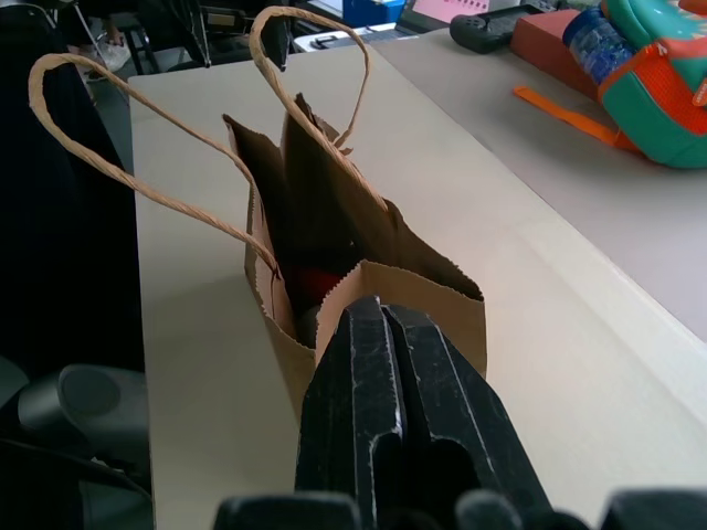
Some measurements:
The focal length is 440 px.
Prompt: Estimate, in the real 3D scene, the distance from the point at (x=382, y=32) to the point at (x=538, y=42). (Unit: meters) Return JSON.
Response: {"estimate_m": 0.566}

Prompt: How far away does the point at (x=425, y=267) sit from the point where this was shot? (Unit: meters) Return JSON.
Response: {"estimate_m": 0.169}

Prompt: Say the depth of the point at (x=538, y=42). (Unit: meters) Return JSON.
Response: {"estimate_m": 0.620}

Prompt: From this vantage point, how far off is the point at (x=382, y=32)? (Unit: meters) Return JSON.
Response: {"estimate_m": 1.084}

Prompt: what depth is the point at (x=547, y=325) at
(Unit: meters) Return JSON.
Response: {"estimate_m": 0.319}

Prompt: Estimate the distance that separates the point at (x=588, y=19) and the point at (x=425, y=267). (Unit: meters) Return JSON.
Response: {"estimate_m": 0.462}

